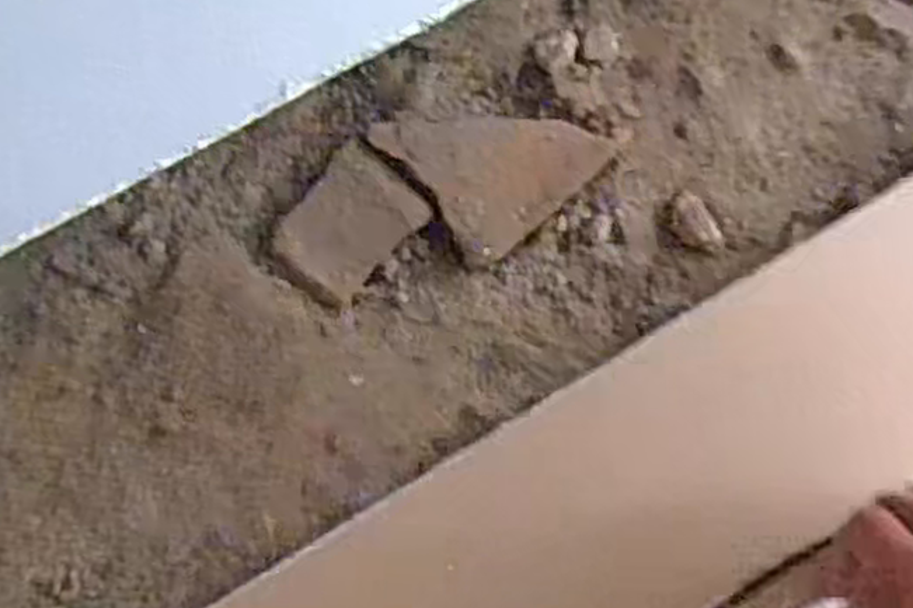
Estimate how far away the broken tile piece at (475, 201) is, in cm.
41.2
